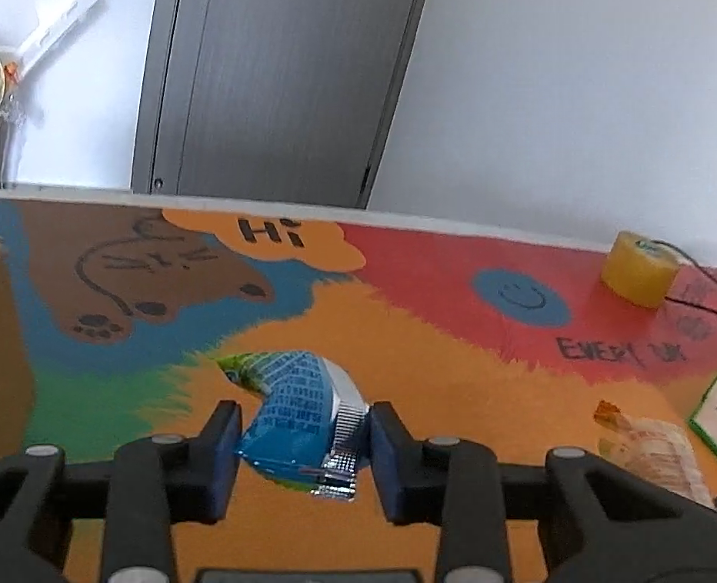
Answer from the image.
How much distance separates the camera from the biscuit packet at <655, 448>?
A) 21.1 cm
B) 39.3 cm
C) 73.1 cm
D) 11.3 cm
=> A
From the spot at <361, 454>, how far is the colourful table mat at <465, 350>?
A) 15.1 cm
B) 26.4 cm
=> B
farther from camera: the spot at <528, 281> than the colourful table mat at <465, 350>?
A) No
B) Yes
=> B
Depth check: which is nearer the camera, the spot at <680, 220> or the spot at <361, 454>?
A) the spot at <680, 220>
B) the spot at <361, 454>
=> B
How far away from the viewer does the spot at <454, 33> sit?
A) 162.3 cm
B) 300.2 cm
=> A
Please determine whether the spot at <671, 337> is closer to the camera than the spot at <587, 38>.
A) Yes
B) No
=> A
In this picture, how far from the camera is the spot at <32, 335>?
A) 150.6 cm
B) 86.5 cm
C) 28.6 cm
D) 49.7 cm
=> C
